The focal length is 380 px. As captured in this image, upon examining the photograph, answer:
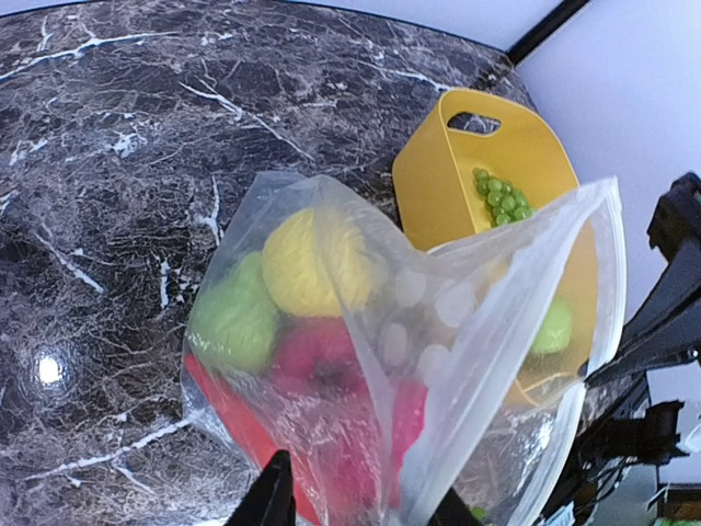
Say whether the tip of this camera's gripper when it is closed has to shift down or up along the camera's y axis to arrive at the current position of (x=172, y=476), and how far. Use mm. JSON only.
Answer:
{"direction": "down", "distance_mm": 112}

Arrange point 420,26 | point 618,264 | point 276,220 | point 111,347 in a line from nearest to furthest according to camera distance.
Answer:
1. point 618,264
2. point 111,347
3. point 276,220
4. point 420,26

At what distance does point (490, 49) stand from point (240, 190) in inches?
24.24

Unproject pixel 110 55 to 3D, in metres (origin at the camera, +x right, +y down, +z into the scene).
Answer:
(-0.257, -0.232, 0.318)

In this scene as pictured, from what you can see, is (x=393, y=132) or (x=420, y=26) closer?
(x=393, y=132)

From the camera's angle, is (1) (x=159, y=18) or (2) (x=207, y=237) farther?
(1) (x=159, y=18)

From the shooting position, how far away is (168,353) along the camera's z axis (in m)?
0.272

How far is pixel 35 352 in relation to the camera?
225 millimetres

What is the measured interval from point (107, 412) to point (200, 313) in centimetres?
11.3

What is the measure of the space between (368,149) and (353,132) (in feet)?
0.089

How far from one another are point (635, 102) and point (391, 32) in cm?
47.6

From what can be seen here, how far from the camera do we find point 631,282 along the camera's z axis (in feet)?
1.885

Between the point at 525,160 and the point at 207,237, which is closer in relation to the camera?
the point at 207,237

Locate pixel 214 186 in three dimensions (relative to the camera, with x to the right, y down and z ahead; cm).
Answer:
(-11.7, -7.1, 32.8)

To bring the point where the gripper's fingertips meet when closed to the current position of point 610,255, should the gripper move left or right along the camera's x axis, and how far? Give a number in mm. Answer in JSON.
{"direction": "right", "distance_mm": 96}

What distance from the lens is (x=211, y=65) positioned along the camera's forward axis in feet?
1.198

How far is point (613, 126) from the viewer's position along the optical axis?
55.9cm

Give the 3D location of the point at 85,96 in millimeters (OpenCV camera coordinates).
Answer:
(-261, -171, 297)

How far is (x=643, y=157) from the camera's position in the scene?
518 mm

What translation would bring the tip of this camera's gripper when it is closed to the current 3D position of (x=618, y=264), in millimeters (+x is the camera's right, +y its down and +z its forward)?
(99, -54, 19)

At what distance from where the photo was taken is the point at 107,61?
315 mm

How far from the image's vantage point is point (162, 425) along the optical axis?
0.253m

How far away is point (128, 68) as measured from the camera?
0.324 meters

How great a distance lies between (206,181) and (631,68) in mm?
755

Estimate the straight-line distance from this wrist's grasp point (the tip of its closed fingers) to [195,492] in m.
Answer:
0.231

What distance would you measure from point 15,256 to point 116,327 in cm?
11.5

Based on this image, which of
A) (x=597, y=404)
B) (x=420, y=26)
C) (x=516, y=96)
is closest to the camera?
(x=597, y=404)
